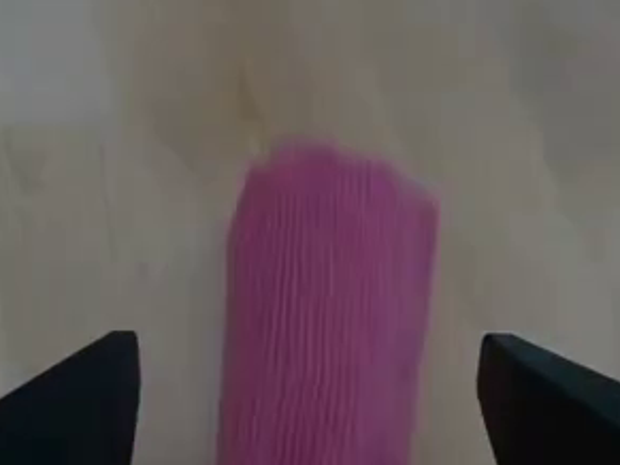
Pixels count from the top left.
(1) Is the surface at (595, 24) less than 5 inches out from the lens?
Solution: No
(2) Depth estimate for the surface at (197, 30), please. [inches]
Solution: 9.6 inches
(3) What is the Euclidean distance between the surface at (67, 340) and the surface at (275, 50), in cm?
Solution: 12.2 centimeters
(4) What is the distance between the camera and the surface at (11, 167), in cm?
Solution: 21.7 centimeters
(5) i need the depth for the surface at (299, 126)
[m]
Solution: 0.233 meters
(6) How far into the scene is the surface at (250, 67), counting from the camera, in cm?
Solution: 24.1 centimeters
